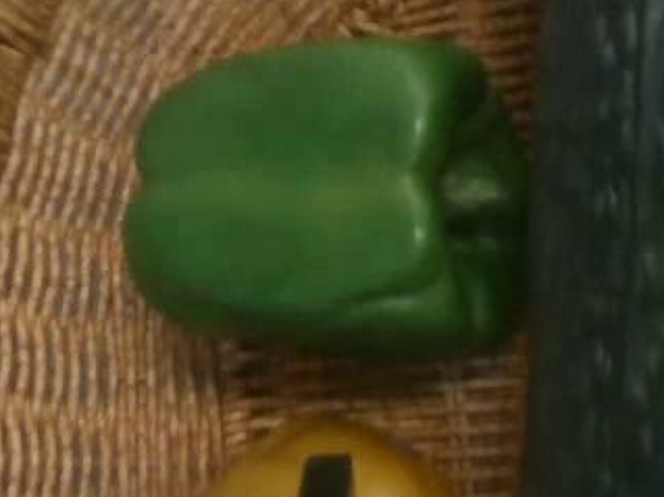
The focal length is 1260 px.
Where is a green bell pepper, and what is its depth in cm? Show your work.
Position in the image: (327, 202)
Endpoints: (325, 44), (325, 350)
Size in the image = 350 − 44 = 306 px
Real size ≈ 6.2 cm
Depth = focal length × real size ÷ size in the image = 1260 × 6.2 ÷ 306 = 25.5 cm
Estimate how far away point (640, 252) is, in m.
0.210
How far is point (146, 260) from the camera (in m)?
0.259
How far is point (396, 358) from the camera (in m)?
0.268
